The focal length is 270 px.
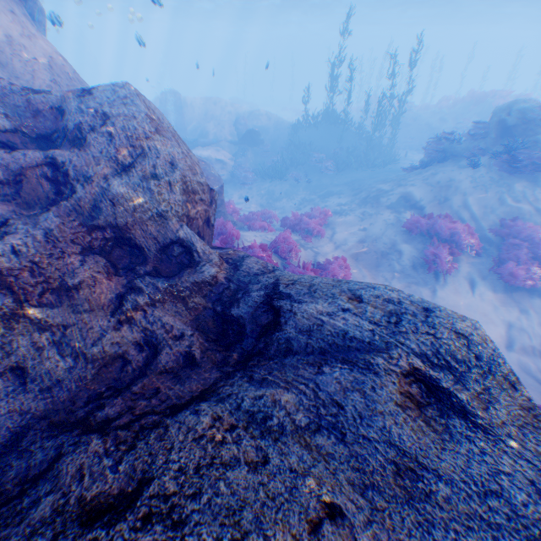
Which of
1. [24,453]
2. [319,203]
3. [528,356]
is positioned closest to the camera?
[24,453]

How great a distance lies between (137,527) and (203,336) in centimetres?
214

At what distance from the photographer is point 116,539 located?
1.62 meters

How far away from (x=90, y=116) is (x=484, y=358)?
6914 millimetres

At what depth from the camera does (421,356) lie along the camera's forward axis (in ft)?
9.10

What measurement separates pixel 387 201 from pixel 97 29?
95472 mm

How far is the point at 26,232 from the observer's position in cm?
362

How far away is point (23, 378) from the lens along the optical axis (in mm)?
3004

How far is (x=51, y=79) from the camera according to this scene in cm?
807

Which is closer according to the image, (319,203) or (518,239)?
(518,239)

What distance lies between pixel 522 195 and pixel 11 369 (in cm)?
1553

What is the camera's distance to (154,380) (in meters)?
3.24

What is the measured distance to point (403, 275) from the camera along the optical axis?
967cm

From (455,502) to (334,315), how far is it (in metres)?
1.80

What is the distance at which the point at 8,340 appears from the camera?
9.84ft

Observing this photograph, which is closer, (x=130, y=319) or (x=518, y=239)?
(x=130, y=319)

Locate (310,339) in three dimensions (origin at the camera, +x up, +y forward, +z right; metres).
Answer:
(-0.82, 3.23, 0.48)

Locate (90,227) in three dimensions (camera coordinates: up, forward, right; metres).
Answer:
(0.66, 4.17, -2.78)

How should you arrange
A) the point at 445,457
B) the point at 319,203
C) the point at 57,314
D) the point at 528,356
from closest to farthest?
the point at 445,457
the point at 57,314
the point at 528,356
the point at 319,203

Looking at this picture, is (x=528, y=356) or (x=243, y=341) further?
(x=528, y=356)

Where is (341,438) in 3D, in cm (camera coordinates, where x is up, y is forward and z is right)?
(-152, 246, 65)

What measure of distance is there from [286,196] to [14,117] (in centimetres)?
1469

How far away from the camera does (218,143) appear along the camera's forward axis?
21.2 metres
